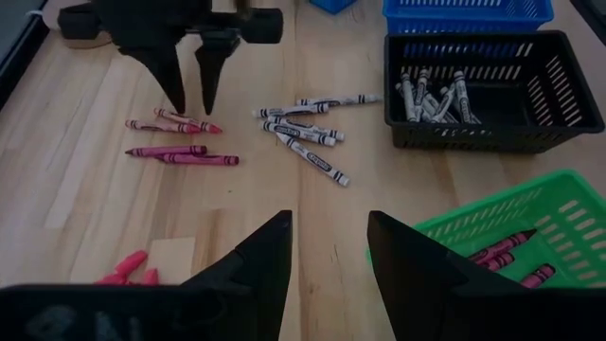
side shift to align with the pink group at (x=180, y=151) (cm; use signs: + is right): -13.9
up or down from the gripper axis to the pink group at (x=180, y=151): down
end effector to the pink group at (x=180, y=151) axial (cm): 20.6
